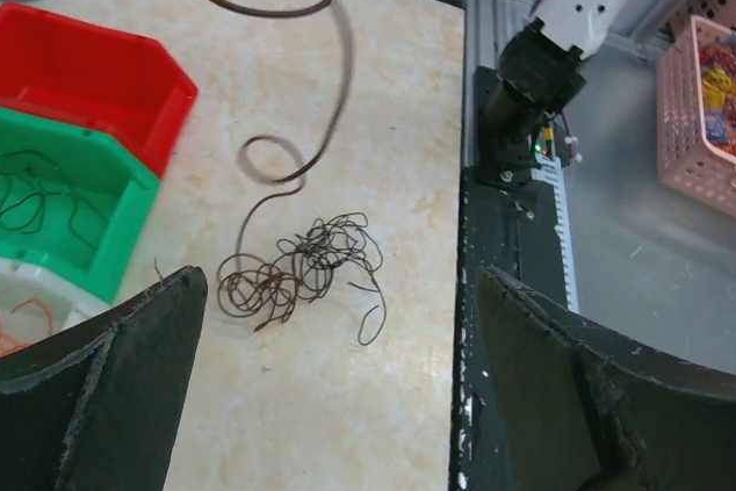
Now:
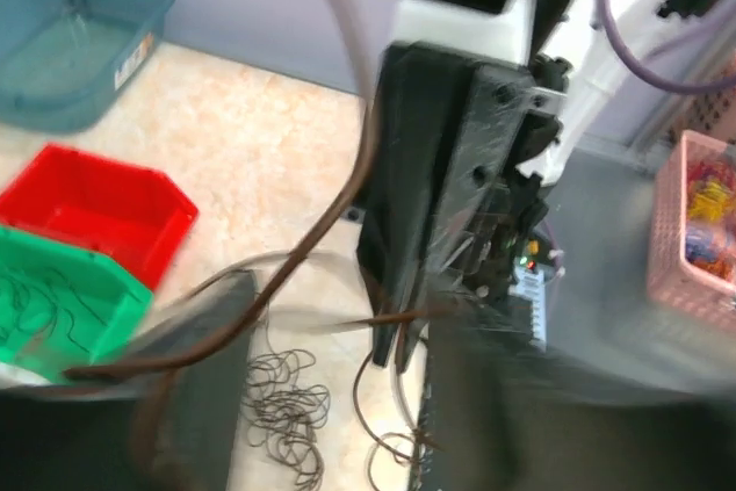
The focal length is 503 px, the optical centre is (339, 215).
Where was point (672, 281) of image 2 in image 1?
[686, 165]
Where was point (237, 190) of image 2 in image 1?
[234, 71]
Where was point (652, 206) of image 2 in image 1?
[655, 95]
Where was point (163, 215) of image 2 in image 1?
[157, 93]
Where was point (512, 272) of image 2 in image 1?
[533, 157]
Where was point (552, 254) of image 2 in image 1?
[567, 141]
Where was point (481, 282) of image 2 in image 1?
[505, 167]
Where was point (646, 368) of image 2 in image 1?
[660, 249]
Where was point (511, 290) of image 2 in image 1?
[533, 175]
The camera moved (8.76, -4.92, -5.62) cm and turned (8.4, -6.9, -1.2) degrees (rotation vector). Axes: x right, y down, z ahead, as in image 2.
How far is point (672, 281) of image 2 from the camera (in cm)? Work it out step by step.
Match in image 1: (686, 165)
Lens distortion: small
Without the rotation = (686, 165) rotated by (-8.4, 6.9, 1.2) degrees = (783, 246)
Parallax in x = 783 - 672 = 111 px
Pixels from centre = 783 - 339 = 444 px
Depth = (focal length · move right - pixels from centre · move ahead) / parallax = (503 · 8.76 - 444 · (-5.62)) / 111 = (4406.28 - (-2495.28)) / 111 = 6901.56 / 111 = 62.2 cm
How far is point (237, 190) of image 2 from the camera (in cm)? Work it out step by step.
Match in image 1: (234, 71)
Lens distortion: small
Without the rotation = (234, 71) rotated by (-8.4, 6.9, 1.2) degrees = (300, 148)
Parallax in x = 300 - 237 = 63 px
Pixels from centre = 300 - 339 = -39 px
Depth = (focal length · move right - pixels from centre · move ahead) / parallax = (503 · 8.76 - (-39) · (-5.62)) / 63 = (4406.28 - 219.18) / 63 = 4187.1 / 63 = 66.5 cm
